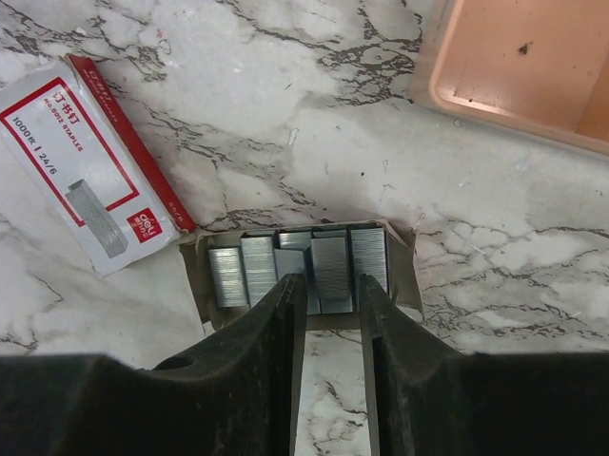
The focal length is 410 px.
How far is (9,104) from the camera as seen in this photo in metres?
0.141

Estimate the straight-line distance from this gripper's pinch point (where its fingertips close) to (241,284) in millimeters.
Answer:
36

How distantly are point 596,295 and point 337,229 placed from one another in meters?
0.109

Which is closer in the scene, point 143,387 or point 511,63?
point 143,387

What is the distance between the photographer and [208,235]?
0.162m

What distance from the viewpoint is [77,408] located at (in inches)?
1.31

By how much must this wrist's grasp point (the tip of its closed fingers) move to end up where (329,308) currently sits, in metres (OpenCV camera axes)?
(0.000, 0.011, 0.010)

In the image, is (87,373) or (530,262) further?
(530,262)

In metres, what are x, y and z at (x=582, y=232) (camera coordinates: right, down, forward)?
(0.107, 0.002, 0.148)

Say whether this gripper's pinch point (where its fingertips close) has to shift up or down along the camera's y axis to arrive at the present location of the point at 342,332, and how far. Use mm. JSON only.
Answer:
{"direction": "down", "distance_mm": 24}

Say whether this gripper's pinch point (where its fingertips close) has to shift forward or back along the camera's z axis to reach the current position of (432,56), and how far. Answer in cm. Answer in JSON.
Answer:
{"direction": "back", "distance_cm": 2.5}

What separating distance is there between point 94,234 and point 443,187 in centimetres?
12.7

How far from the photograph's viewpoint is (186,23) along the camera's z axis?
143mm

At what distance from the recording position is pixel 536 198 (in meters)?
0.146

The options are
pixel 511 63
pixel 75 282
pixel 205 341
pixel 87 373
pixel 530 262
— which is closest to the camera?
pixel 87 373

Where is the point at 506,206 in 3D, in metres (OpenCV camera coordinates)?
(0.076, -0.008, 0.149)

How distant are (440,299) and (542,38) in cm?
10.1

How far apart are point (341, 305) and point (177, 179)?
7.8 cm

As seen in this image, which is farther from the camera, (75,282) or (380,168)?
(75,282)

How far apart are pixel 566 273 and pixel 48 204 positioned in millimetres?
205

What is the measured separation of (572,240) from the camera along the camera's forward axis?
0.149 meters

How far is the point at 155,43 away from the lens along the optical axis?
0.146 metres

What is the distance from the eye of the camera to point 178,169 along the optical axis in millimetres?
159

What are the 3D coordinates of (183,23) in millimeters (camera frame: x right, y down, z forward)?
(-40, -69, 143)

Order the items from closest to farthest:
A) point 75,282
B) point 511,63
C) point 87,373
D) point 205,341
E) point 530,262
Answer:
point 87,373, point 205,341, point 511,63, point 530,262, point 75,282

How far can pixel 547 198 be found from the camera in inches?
5.74

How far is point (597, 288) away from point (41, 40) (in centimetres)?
22.6
